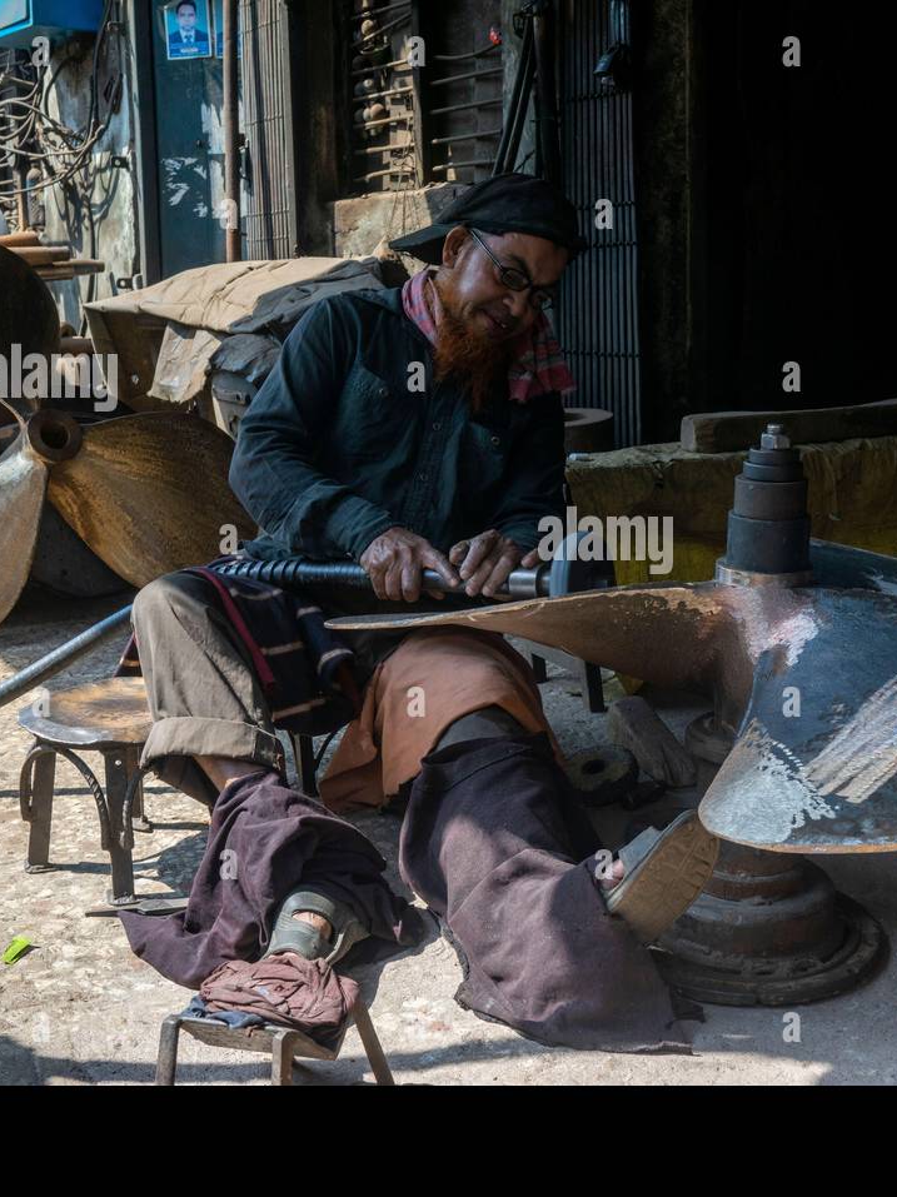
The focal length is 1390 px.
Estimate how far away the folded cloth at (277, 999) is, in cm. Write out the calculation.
Endpoints: (207, 976), (350, 1017)
Real size ≈ 23.4 cm
Size in the image = √((350 − 207)² + (1017 − 976)²) = 149 px
Distance from the camera = focal length × real size ÷ size in the image = 1390 × 23.4 ÷ 149 = 218.3 cm
